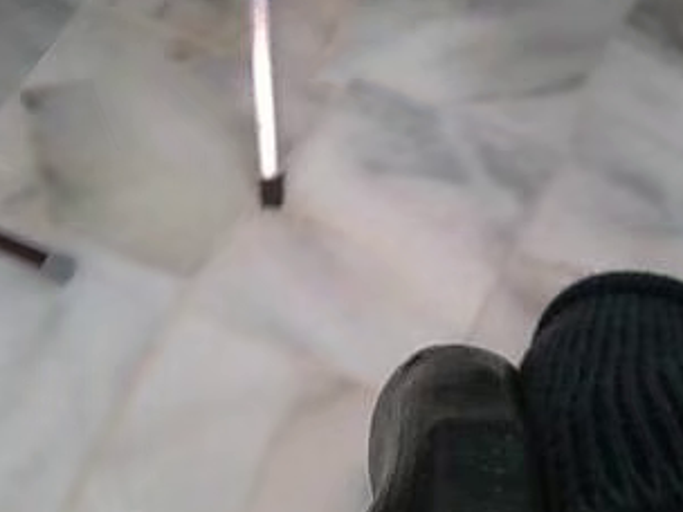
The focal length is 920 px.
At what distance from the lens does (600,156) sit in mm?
941

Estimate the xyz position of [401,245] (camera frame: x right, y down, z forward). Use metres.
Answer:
(0.060, -0.009, 0.882)

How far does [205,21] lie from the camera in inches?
42.56

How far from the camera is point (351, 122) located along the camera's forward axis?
3.213ft

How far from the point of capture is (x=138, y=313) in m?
0.853

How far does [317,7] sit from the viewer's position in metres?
1.094

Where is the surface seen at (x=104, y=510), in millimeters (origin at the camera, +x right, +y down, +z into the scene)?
(-191, 209, 749)

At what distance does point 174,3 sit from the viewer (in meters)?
1.101

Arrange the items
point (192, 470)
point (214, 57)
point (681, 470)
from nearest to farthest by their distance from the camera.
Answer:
1. point (681, 470)
2. point (192, 470)
3. point (214, 57)

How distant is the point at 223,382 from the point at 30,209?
0.271m

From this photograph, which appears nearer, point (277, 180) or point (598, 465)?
point (598, 465)

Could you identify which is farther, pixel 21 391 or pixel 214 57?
pixel 214 57

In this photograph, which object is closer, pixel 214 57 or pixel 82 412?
pixel 82 412

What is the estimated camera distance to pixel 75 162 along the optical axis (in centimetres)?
95.2

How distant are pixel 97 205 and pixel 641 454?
89.9 cm

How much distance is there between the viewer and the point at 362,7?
3.585 feet

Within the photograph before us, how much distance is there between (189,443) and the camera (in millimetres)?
781

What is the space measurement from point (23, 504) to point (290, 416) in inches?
8.88

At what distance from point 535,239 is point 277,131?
0.896 ft

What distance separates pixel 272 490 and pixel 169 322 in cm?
19.1

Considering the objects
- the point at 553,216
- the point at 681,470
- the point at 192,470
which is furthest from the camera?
the point at 553,216

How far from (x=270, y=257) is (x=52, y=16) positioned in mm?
425

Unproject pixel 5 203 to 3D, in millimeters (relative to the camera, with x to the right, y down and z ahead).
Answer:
(-320, -48, 925)
